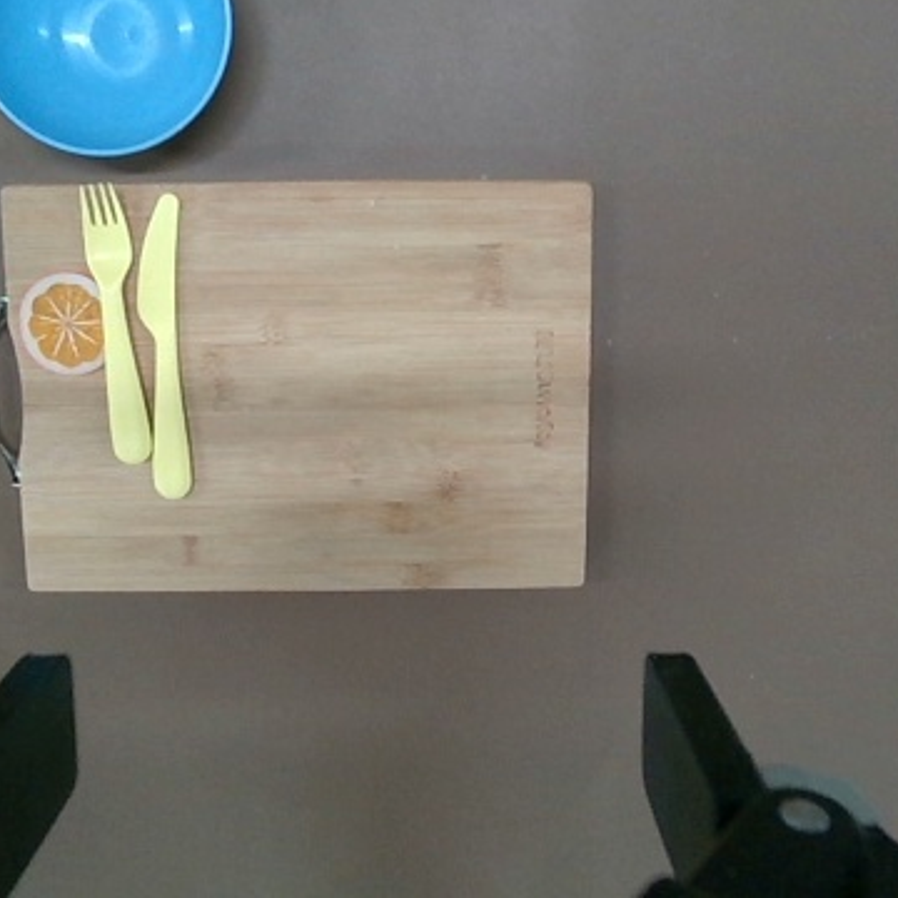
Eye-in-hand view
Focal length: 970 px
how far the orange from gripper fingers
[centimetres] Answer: 42.9 centimeters
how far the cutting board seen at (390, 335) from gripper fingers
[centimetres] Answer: 38.9 centimeters
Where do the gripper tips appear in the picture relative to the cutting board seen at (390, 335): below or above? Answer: below
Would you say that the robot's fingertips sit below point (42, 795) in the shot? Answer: no
